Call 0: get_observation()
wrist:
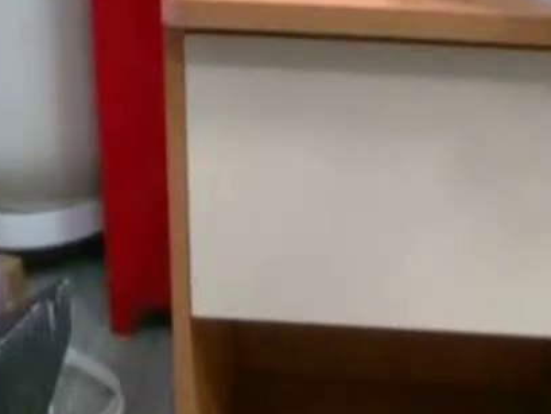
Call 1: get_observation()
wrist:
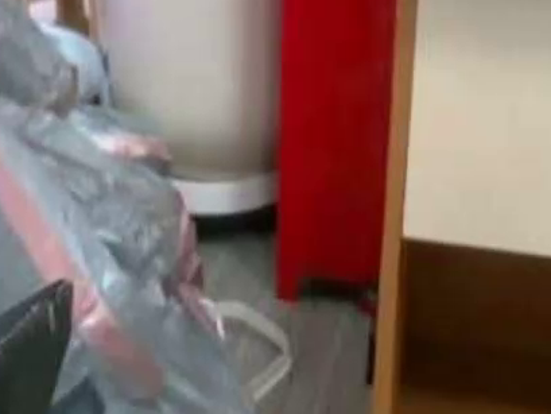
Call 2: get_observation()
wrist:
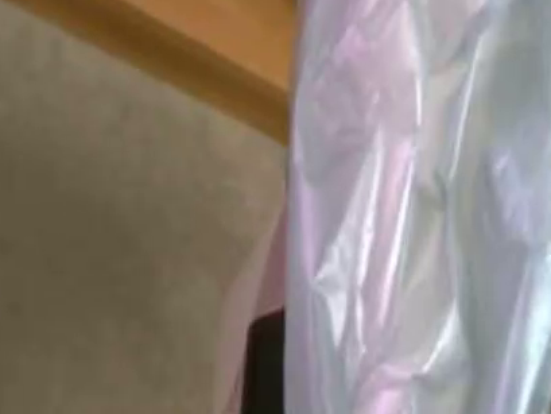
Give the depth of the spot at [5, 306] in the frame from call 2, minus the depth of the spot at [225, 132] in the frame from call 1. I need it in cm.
-73.3 centimetres
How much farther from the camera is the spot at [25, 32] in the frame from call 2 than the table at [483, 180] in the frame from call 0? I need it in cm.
6.5 centimetres
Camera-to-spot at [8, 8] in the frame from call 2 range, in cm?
About 48.0 centimetres
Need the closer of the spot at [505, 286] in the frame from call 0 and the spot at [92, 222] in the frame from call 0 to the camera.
The spot at [505, 286] in the frame from call 0
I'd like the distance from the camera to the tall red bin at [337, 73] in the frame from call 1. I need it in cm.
About 95.6 centimetres
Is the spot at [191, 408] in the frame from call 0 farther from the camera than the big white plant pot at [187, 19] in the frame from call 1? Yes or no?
No
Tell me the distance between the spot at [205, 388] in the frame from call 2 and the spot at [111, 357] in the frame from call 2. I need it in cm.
About 7.0 centimetres
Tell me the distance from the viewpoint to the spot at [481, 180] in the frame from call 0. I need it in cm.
About 41.6 centimetres
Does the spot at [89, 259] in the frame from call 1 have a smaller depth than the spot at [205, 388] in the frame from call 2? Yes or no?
No
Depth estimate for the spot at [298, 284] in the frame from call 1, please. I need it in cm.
About 104.9 centimetres
